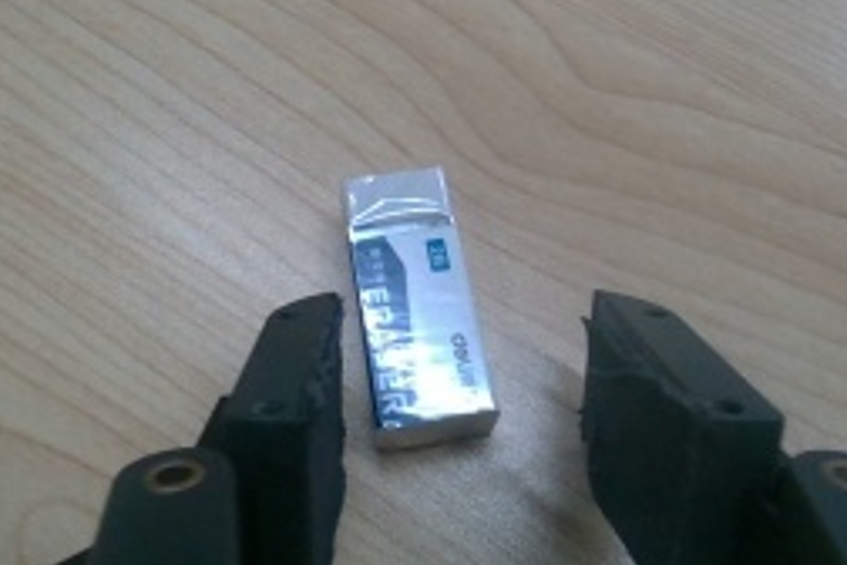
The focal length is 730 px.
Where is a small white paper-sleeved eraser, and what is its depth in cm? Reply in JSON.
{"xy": [418, 311], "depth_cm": 11.0}
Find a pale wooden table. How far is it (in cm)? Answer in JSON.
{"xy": [784, 109], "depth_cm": 13.9}
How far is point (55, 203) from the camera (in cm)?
13.3
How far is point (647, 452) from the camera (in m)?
0.079
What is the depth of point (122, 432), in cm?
11.4
